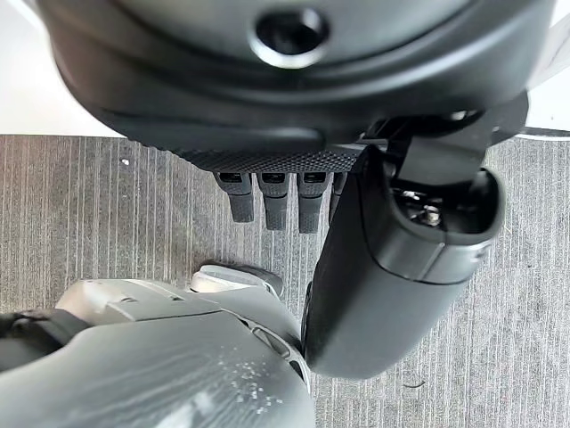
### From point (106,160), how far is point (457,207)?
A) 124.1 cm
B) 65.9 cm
B)

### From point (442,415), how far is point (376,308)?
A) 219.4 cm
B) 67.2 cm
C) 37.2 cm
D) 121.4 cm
B)

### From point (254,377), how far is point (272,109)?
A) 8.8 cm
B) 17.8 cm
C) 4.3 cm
A)

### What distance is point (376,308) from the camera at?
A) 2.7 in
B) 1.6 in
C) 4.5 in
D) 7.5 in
A)

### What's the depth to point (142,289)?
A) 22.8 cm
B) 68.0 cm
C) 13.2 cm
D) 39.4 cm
C)

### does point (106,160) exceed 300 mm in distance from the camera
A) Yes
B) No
A)

